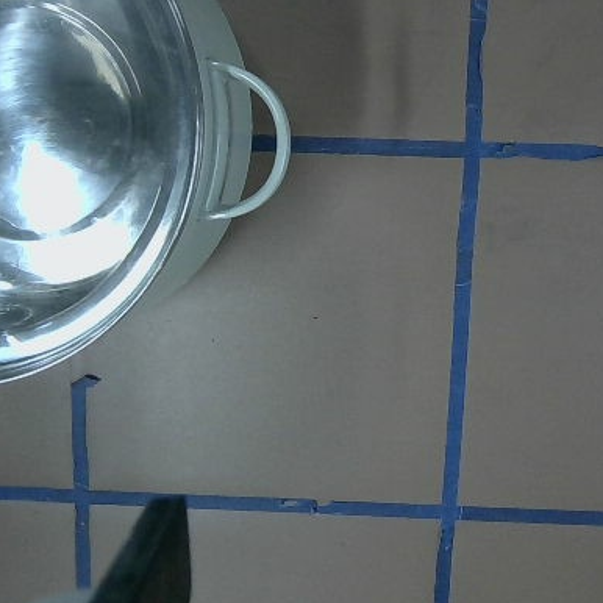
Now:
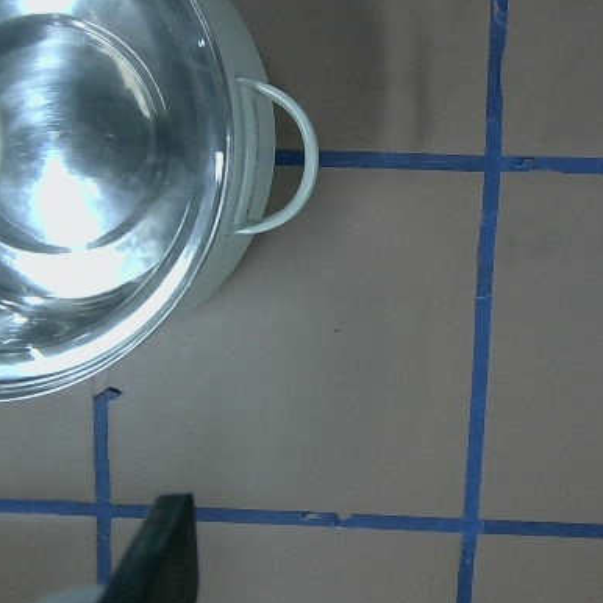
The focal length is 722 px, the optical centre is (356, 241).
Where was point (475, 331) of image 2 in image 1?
[454, 319]
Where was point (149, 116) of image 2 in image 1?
[124, 101]
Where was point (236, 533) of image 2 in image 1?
[215, 520]
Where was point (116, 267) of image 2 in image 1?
[91, 254]
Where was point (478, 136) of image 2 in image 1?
[458, 122]
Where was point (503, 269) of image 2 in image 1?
[483, 256]
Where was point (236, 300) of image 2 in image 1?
[215, 287]
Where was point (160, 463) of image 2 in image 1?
[139, 449]
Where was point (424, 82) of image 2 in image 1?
[403, 67]
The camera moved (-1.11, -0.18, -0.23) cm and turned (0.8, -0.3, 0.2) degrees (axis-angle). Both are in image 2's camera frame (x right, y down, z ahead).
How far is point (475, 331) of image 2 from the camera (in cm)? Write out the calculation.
Match in image 1: (454, 319)
Lens distortion: small
With the camera's turn undone = (454, 319) rotated by (-0.8, 0.3, -0.2) degrees = (458, 329)
Disparity in x = 458 - 475 = -17 px
Pixels from centre = 458 - 356 = 102 px
Depth = (focal length · move right - pixels from centre · move ahead) / disparity = (722 · (-1.11) - 102 · (-0.23)) / (-17) = (-801.42 - (-23.46)) / (-17) = -777.96 / (-17) = 45.8 cm
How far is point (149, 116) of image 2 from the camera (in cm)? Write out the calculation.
Match in image 1: (124, 101)
Lens distortion: small
With the camera's turn undone = (124, 101) rotated by (-0.8, 0.3, -0.2) degrees = (128, 112)
Disparity in x = 128 - 149 = -21 px
Pixels from centre = 128 - 356 = -228 px
Depth = (focal length · move right - pixels from centre · move ahead) / disparity = (722 · (-1.11) - (-228) · (-0.23)) / (-21) = (-801.42 - 52.44) / (-21) = -853.86 / (-21) = 40.7 cm
